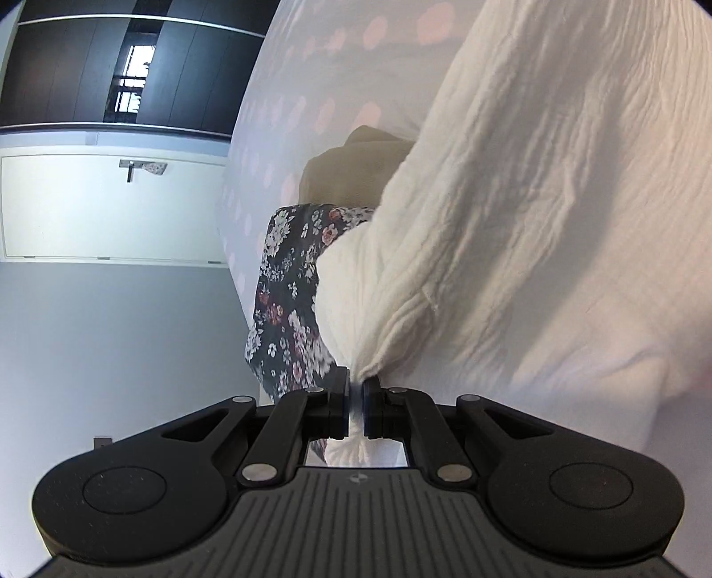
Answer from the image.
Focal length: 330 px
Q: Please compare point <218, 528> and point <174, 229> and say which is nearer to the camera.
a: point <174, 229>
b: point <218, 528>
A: b
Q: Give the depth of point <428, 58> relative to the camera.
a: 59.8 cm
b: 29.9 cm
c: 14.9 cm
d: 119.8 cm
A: b
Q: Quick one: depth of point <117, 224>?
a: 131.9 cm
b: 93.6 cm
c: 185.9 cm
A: c
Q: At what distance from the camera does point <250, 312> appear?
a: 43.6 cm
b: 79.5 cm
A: b
